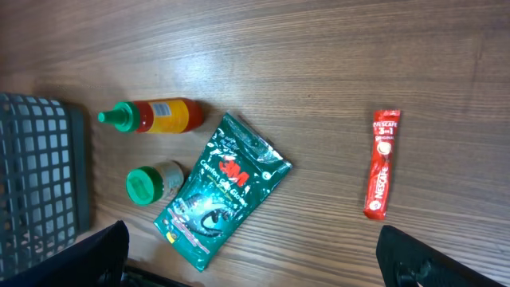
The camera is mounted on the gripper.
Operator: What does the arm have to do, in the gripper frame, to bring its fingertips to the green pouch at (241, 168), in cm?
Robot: 2.0 to the left, 14.7 down and 30.4 forward
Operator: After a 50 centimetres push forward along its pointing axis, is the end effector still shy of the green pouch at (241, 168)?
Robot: No.
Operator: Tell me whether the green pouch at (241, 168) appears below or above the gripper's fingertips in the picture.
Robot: Above.
